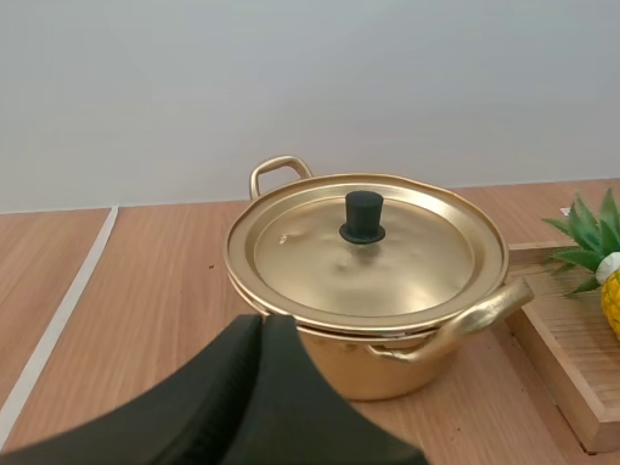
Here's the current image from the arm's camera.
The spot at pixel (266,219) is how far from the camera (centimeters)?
32.4 centimeters
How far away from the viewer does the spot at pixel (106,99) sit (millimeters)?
434 millimeters
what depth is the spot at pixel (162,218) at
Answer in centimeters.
47.1 centimeters
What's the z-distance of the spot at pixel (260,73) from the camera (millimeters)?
433 millimeters
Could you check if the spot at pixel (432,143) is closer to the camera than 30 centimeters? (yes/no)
no
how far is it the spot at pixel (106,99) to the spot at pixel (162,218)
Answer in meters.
0.123 meters
